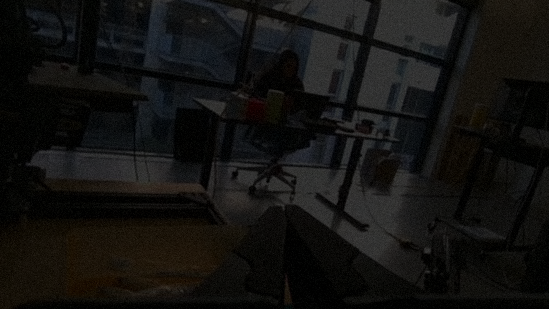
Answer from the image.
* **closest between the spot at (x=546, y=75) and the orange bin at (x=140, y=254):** the orange bin at (x=140, y=254)
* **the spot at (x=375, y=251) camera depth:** 2.71 meters
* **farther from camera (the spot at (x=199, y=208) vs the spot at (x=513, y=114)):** the spot at (x=513, y=114)
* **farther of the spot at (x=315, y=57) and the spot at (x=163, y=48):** the spot at (x=315, y=57)
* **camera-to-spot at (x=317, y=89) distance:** 4.28 meters
